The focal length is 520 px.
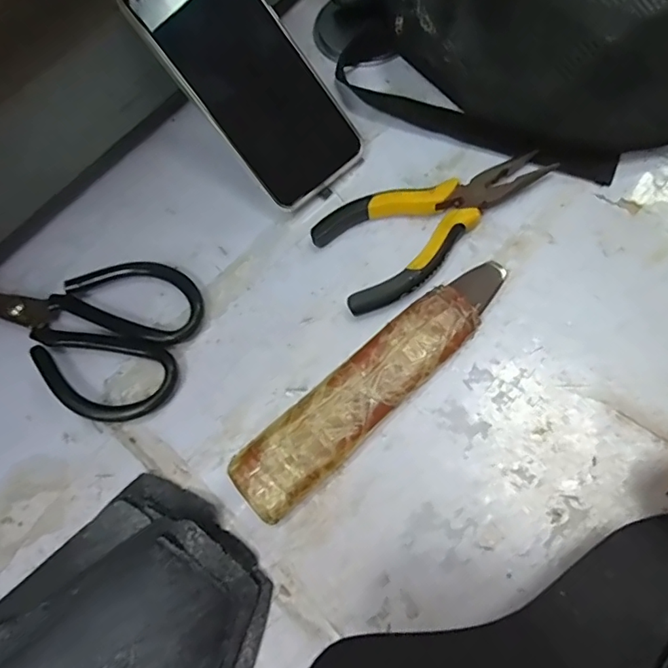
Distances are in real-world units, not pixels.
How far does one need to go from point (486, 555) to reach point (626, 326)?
0.148 metres

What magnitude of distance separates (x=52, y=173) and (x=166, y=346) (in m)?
0.158

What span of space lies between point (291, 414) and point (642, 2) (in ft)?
1.037

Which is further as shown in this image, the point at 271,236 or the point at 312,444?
the point at 271,236

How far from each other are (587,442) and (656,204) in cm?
15.7

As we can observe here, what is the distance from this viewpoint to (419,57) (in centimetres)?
33.4

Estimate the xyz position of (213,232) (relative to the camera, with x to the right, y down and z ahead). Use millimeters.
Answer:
(-81, -69, 353)

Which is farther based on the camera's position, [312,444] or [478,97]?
[478,97]

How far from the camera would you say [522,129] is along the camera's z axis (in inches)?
12.88

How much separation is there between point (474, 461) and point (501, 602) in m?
0.066

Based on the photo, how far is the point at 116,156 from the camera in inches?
15.46

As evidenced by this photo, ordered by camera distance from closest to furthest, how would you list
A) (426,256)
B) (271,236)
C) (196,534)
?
(196,534)
(426,256)
(271,236)

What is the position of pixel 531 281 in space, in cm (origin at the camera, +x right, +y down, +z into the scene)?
(11.8, -3.1, 31.0)

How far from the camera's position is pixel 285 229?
0.345m

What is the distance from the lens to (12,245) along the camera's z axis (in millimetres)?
372

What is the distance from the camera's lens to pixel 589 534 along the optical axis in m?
0.263

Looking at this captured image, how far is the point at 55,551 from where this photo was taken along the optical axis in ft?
0.968

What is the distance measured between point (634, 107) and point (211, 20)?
27.1 cm

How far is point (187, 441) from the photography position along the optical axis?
307 mm

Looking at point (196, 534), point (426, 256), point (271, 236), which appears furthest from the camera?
point (271, 236)

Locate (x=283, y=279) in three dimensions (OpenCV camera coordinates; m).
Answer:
(-0.032, -0.035, 0.335)

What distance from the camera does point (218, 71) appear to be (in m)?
0.321

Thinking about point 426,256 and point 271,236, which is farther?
point 271,236
